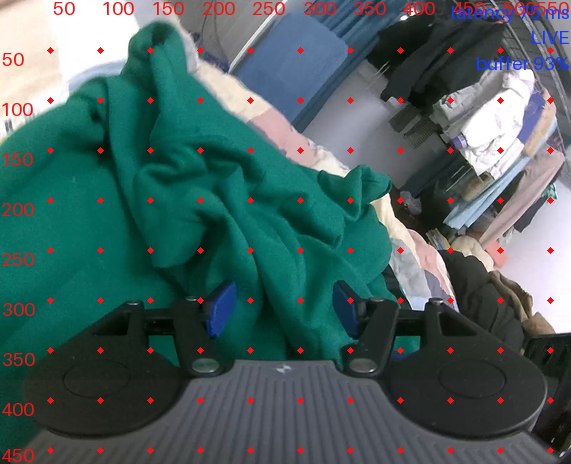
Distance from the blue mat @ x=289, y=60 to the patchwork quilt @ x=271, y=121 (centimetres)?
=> 71.6
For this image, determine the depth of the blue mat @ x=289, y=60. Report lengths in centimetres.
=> 108.0
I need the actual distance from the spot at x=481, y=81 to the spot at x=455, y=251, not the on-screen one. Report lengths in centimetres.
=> 114.4
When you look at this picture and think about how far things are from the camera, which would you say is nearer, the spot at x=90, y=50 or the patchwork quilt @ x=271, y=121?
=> spot at x=90, y=50
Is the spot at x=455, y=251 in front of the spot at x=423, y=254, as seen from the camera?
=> No
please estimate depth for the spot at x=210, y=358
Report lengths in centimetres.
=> 6.5
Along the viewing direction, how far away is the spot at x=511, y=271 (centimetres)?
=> 161.9
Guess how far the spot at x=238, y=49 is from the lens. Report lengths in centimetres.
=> 105.2
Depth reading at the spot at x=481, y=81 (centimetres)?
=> 109.4
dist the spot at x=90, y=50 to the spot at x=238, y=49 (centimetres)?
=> 100.9
